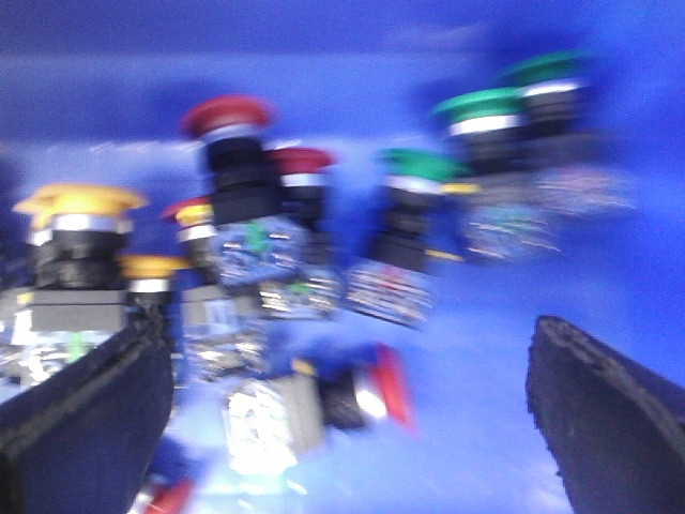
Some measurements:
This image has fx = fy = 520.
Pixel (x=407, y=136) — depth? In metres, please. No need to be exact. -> That's 0.25 metres.
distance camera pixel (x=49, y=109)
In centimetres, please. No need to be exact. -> That's 25 centimetres.
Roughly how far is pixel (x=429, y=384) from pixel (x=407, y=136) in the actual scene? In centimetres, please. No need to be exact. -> Straight line: 12 centimetres.
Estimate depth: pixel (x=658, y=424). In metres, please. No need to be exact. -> Roughly 0.07 metres.
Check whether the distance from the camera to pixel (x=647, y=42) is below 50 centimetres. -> Yes.
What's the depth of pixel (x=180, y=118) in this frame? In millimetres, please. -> Roughly 254 millimetres.
